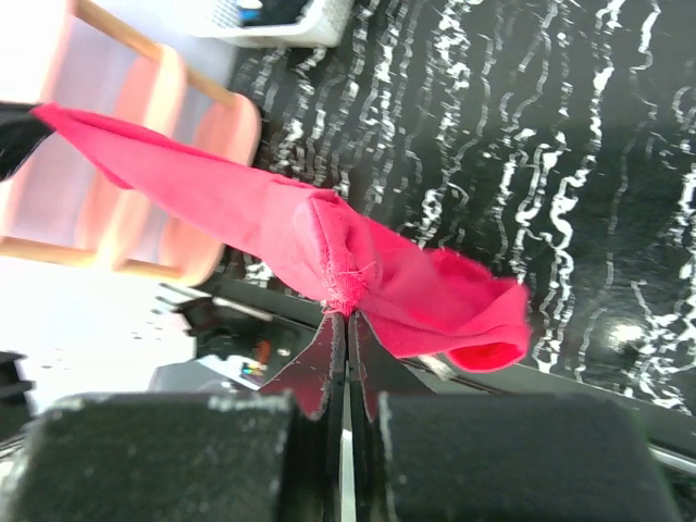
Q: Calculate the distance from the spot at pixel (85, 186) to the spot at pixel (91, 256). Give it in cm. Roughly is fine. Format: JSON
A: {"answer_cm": 11}
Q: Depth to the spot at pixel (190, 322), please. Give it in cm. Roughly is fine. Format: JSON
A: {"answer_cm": 61}
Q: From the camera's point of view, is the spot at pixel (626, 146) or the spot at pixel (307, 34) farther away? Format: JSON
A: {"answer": "spot at pixel (307, 34)"}
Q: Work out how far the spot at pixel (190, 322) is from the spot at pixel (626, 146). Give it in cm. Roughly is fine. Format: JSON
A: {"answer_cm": 60}
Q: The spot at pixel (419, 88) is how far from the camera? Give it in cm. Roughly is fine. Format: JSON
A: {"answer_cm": 64}
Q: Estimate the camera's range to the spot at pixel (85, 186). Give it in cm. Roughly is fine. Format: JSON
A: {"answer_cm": 69}
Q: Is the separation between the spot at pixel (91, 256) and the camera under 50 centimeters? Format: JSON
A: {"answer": false}
